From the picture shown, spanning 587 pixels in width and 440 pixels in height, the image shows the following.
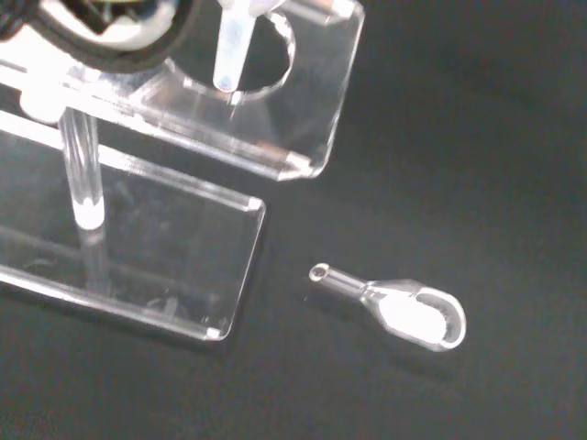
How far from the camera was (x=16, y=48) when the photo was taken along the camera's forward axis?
16.8 centimetres

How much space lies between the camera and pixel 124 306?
1.070 feet

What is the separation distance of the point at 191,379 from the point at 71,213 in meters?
0.123

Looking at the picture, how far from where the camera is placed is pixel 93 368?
1.015ft

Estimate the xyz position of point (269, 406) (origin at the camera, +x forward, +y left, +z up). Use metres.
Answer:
(0.326, 0.015, -0.108)

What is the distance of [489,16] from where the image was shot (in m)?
0.523

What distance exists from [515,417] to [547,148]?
0.228m

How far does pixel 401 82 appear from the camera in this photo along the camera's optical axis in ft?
1.507

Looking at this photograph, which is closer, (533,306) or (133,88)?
(133,88)

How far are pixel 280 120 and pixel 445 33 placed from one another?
368 mm

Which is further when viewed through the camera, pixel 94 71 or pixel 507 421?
pixel 507 421

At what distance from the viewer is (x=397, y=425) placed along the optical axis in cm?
34.1

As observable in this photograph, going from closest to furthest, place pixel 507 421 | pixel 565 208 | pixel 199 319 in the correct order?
pixel 199 319 < pixel 507 421 < pixel 565 208

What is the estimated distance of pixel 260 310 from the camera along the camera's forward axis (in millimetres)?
348

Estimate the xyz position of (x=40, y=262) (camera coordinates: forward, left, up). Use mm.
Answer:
(324, 146, -24)

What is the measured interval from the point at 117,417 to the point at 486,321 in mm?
245

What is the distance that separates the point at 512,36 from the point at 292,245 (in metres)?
0.311

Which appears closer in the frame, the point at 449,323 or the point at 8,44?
the point at 8,44

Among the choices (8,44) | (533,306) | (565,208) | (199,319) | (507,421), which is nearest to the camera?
(8,44)

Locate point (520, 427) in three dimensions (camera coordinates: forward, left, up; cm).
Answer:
(36.2, -14.4, -13.3)

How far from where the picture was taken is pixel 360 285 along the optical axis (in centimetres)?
37.0

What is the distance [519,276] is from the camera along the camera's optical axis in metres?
0.411

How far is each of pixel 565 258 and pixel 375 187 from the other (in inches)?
6.17
